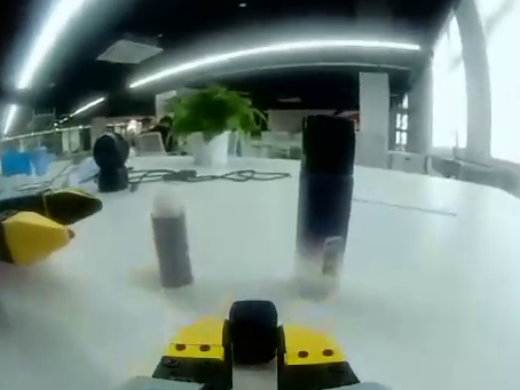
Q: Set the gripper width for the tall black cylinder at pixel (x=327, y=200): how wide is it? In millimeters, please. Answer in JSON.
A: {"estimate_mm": 34}
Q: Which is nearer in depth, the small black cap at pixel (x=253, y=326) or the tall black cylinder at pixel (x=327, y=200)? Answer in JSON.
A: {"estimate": "small black cap"}
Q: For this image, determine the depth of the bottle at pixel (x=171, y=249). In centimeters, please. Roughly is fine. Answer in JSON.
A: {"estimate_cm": 17}
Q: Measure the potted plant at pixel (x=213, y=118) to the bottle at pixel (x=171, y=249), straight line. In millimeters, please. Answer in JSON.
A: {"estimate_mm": 693}
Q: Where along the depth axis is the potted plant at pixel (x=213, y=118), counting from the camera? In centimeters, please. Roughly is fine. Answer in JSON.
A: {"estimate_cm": 77}
